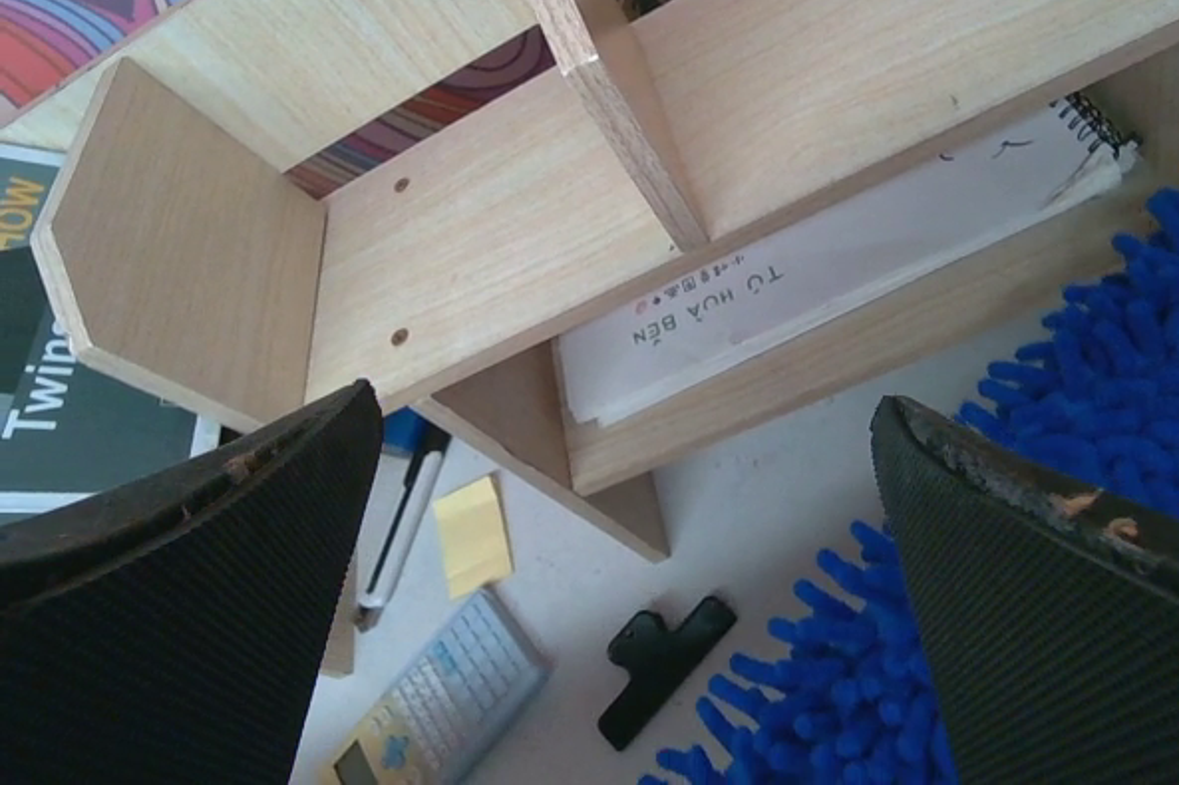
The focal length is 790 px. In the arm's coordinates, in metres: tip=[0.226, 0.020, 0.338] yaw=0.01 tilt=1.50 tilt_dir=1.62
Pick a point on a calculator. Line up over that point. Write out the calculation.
Calculator: at (480, 670)
Spot straight below the gripper: (825, 597)
Error right in the image: about -0.265 m
Error up in the image: about 0.027 m, after correcting for the viewing angle (in raw pixels, the point is below the landing spot)
Image right, in the arm's axes = (cos(yaw), sin(yaw)) = (cos(0.01), sin(0.01)) = (1.000, 0.010)
Image up, in the arm's axes = (-sin(yaw), cos(yaw)) = (-0.010, 1.000)
Move = error right * image right + error up * image up = -0.265 * (1.000, 0.010) + 0.027 * (-0.010, 1.000) = (-0.265, 0.024) m
Goal = tip + move = (0.226, 0.020) + (-0.265, 0.024) = (-0.039, 0.044) m
Distance to move = sqrt((-0.265)^2 + 0.024^2) = 0.266 m
Lined up before the move (within 0.02 m)? 0.266 >= 0.02, so no
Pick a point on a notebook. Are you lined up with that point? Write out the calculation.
Notebook: at (1044, 163)
Spot straight below the gripper: (825, 597)
Error right in the image: about 0.113 m
Error up in the image: about 0.192 m
Image right, in the arm's axes = (cos(yaw), sin(yaw)) = (cos(0.01), sin(0.01)) = (1.000, 0.010)
Image up, in the arm's axes = (-sin(yaw), cos(yaw)) = (-0.010, 1.000)
Move = error right * image right + error up * image up = 0.113 * (1.000, 0.010) + 0.192 * (-0.010, 1.000) = (0.111, 0.193) m
Goal = tip + move = (0.226, 0.020) + (0.111, 0.193) = (0.337, 0.213) m
Distance to move = sqrt(0.111^2 + 0.193^2) = 0.223 m
Lined up (within 0.02 m)? 0.223 >= 0.02, so no
